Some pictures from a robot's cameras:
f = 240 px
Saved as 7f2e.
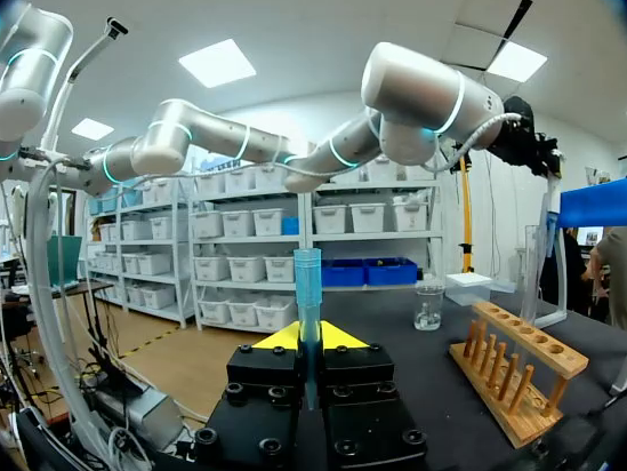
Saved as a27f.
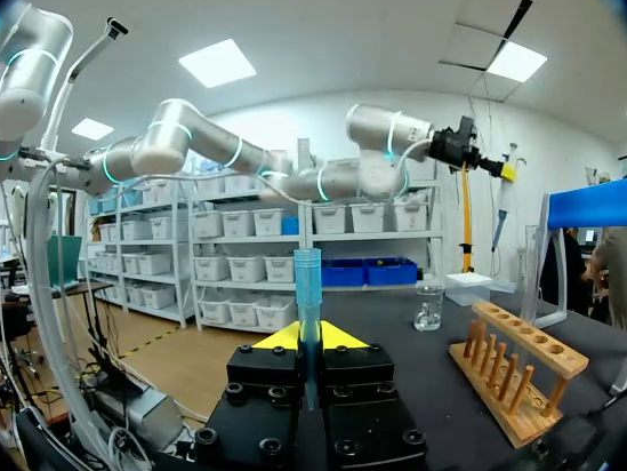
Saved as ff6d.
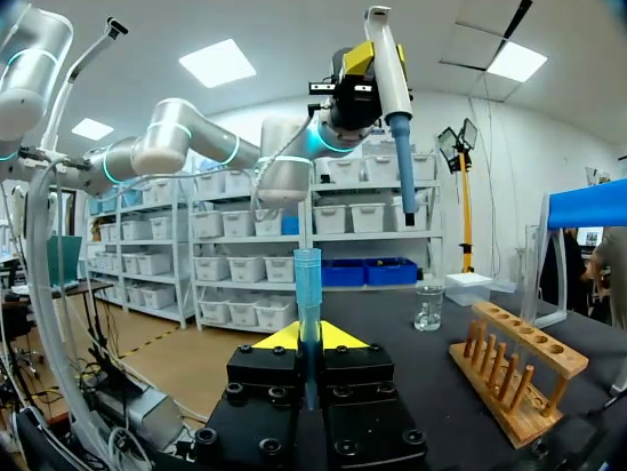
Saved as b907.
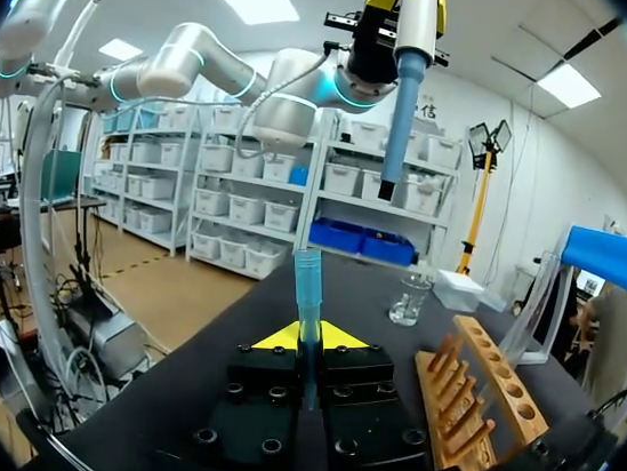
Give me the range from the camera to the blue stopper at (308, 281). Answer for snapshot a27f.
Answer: approx. 0.10 meters
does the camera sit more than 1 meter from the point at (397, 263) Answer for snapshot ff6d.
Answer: yes
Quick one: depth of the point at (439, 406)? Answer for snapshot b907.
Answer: approx. 0.19 meters
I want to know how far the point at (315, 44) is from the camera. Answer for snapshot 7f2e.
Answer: approx. 1.66 meters
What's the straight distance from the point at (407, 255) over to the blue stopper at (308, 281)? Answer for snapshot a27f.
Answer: approx. 2.47 meters
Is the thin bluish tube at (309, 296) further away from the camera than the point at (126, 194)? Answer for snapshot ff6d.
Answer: no
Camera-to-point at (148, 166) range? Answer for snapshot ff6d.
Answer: approx. 0.45 meters
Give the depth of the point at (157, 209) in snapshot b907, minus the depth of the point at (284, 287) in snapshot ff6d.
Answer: 0.61 meters
